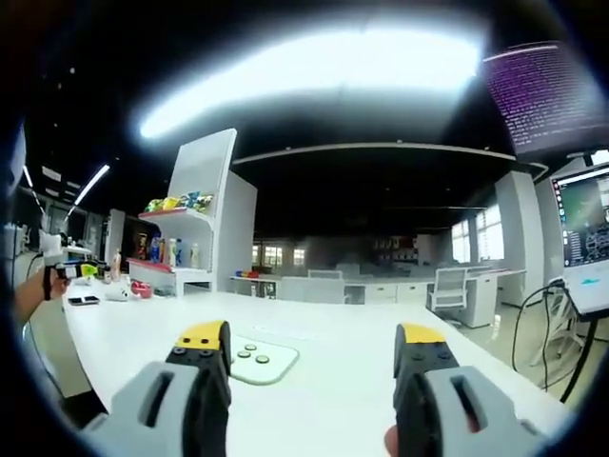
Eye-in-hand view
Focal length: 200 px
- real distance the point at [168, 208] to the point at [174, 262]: 0.36 m
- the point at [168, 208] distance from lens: 1.07 m
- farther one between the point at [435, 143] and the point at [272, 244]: the point at [272, 244]
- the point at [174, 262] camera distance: 1.01 m
